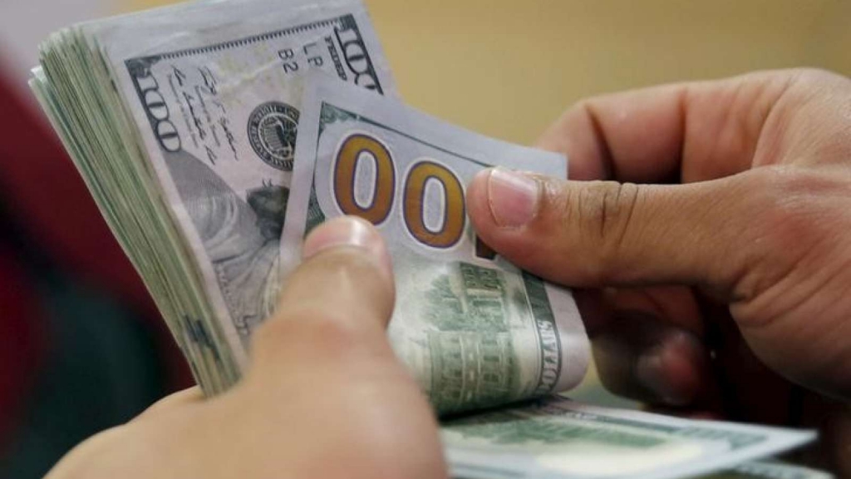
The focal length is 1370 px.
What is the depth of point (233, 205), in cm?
31.2
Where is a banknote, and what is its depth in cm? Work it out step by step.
Location: (434, 247)
Edges: (312, 76), (541, 392)
Span in pixels = √((541 - 312)² + (392 - 76)²) = 390 px
Real span ≈ 9.4 cm
Distance = focal length · real span / span in pixels = 1370 · 9.4 / 390 = 33.0 cm
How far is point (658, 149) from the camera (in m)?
0.414
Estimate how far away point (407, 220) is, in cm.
33.2
